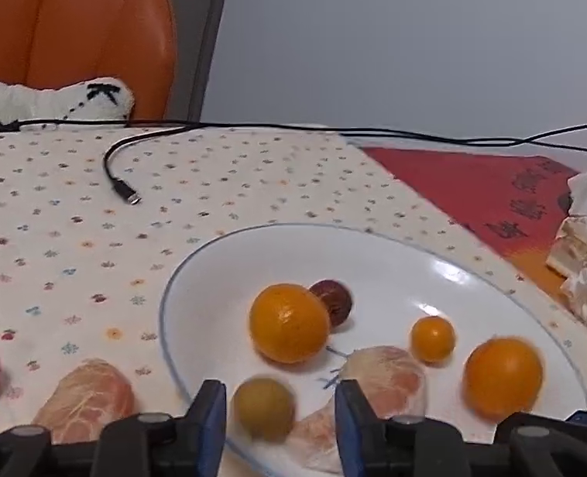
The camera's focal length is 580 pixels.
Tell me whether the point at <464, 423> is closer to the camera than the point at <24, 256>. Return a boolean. true
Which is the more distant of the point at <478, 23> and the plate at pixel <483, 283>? the point at <478, 23>
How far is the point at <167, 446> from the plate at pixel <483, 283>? 0.267 m
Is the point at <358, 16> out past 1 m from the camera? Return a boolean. true
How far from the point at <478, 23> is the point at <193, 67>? 1.085 m
